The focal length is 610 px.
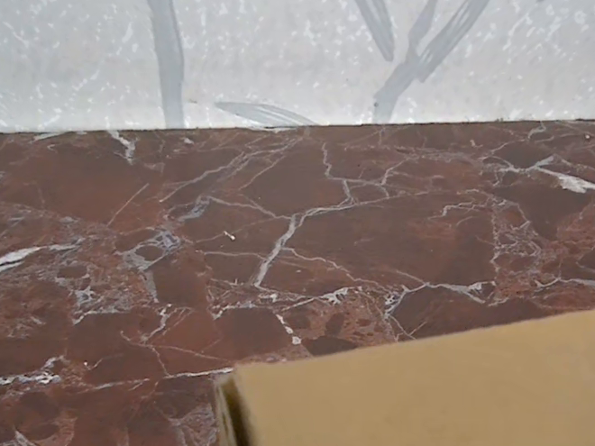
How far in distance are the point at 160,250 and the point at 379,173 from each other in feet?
0.638

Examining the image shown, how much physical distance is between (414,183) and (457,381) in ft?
1.376

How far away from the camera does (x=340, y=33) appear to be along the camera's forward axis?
0.583 metres

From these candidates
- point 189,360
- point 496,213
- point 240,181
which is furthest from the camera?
point 240,181

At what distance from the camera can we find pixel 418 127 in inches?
22.72

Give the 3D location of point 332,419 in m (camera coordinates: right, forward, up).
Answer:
(0.005, 0.087, -0.027)

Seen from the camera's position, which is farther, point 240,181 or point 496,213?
point 240,181

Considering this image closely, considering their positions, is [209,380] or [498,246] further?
[498,246]

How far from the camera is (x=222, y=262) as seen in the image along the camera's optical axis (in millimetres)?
428

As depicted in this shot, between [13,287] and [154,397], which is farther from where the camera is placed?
[13,287]

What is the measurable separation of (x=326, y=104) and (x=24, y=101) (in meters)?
0.293

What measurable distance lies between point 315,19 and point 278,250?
234 millimetres

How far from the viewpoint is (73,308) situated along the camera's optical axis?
39.0cm

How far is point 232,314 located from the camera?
15.22 inches

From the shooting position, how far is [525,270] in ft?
1.388

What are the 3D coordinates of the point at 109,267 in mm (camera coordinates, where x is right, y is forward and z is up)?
(-133, 422, -31)

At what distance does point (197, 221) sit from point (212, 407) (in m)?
0.171

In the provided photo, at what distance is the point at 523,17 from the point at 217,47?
0.278 meters

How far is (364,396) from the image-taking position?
0.301ft

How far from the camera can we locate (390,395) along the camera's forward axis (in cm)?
9.2

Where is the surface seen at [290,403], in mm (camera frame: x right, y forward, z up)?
(-1, 91, -26)

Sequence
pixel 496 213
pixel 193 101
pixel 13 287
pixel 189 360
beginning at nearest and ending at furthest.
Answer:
1. pixel 189 360
2. pixel 13 287
3. pixel 496 213
4. pixel 193 101

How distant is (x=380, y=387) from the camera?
0.307 feet
